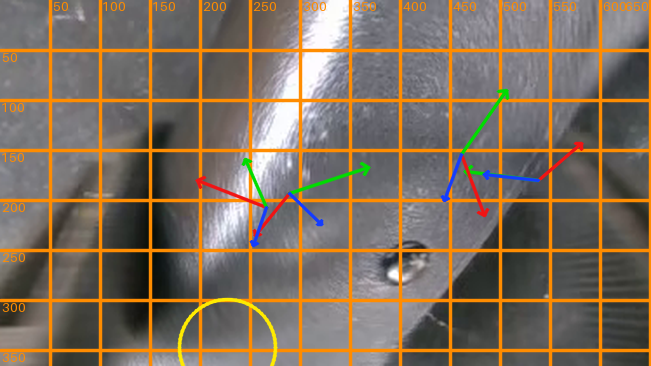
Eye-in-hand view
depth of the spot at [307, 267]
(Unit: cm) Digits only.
9.7
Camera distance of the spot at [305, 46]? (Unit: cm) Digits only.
8.0
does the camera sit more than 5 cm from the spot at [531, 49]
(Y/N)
Y
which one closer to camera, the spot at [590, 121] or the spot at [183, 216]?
spot at [183, 216]
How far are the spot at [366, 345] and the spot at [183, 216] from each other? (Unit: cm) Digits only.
4.4
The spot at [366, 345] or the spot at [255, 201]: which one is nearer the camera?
spot at [255, 201]
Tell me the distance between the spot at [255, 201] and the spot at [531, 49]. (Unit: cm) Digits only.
4.8
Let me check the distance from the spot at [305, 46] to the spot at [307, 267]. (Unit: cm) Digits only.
3.8
